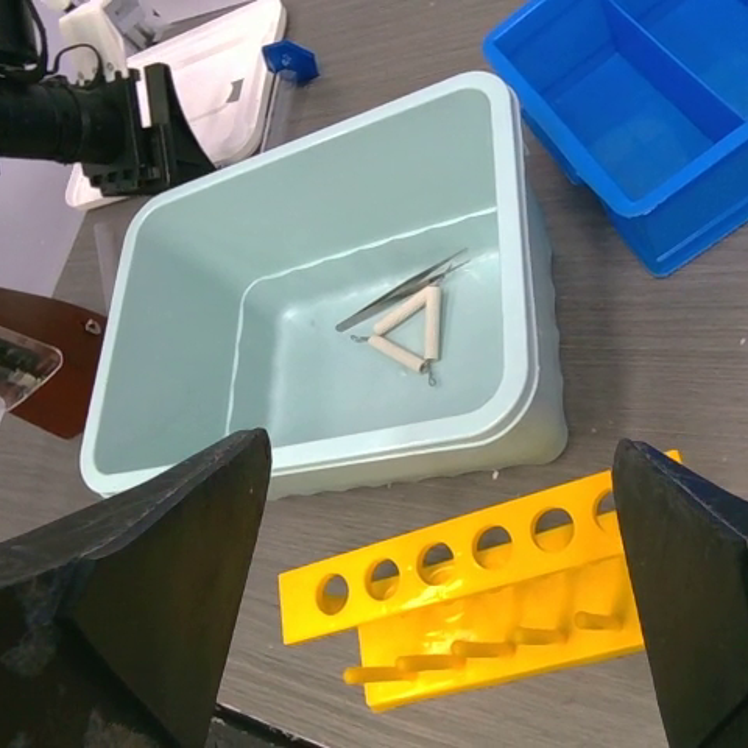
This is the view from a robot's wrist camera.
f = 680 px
Prompt: distance from fingertips to the tweezers in centimeters? Reply in plain English.
Response: About 37.4 cm.

Prompt: how far left or right do the fingers have to go to be in line with the blue divided tray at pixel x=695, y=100
Measure in centimeters. Reply in plain English.
Response: Best guess: 16.2 cm to the right.

Prompt: 20 cm forward along the gripper axis — would that still leave it short of the blue divided tray?
Response: yes

